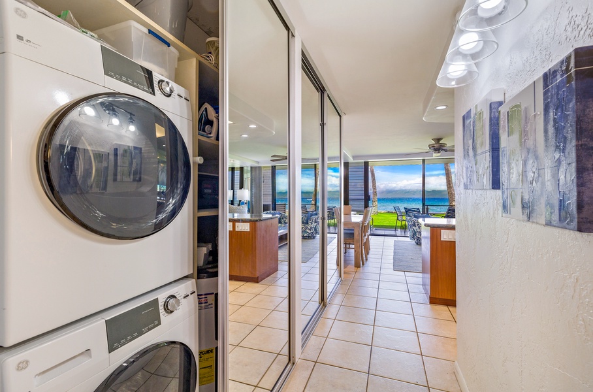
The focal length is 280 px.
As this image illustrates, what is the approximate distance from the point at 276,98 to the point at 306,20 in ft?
1.83

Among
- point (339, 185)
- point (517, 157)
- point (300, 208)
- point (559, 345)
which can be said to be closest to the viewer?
point (559, 345)

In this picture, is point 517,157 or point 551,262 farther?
point 517,157

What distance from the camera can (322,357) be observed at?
2088 millimetres

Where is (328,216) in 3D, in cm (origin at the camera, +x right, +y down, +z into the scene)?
(37, 24, 329)

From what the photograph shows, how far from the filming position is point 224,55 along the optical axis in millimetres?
1177

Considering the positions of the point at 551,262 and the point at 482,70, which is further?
the point at 482,70

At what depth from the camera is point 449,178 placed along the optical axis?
26.8ft

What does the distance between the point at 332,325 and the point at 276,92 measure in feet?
6.89

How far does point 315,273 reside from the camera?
285 centimetres

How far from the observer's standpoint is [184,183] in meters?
1.08

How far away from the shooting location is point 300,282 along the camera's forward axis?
2.11 meters

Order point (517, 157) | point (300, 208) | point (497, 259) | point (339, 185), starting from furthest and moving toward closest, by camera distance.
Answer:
point (339, 185)
point (300, 208)
point (497, 259)
point (517, 157)

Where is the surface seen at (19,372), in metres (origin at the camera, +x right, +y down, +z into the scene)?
(-0.60, 0.38, 0.60)

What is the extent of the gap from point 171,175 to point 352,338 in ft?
6.82

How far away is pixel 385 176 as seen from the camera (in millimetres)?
9547

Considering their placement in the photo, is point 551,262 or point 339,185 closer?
point 551,262

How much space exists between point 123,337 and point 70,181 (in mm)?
487

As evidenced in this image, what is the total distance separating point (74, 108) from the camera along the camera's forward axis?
692 millimetres

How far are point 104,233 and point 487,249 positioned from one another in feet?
5.20

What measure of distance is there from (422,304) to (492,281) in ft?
6.75

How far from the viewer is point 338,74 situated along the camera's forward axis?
2740 millimetres

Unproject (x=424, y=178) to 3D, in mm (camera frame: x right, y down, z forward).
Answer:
(4029, -543, 8727)
